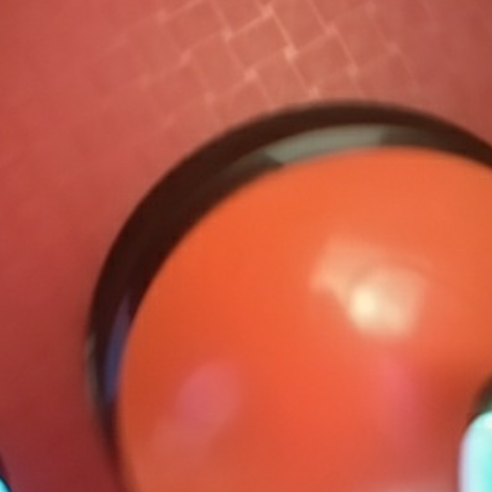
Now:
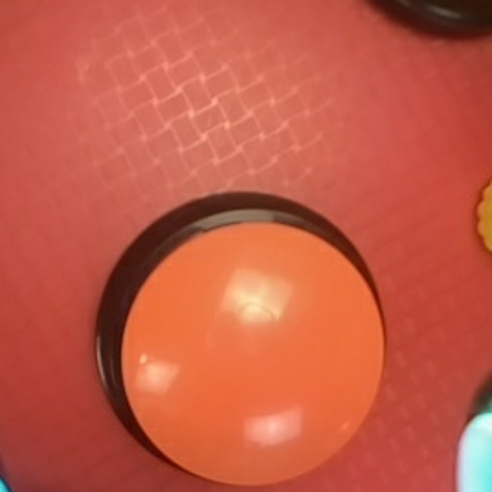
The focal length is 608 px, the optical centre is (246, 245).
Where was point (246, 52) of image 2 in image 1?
out of view
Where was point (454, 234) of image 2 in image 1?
out of view
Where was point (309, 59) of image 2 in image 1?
out of view
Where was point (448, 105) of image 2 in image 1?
out of view
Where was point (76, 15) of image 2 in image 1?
out of view
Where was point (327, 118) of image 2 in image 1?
out of view
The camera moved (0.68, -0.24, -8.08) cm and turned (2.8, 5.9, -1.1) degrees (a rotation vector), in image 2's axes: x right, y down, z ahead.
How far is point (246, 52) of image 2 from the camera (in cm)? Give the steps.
Match in image 1: out of view, so can't triangulate
Depth by eye: about 19.1 cm
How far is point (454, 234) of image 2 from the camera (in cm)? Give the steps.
Match in image 1: out of view, so can't triangulate
Depth by eye: about 20.1 cm
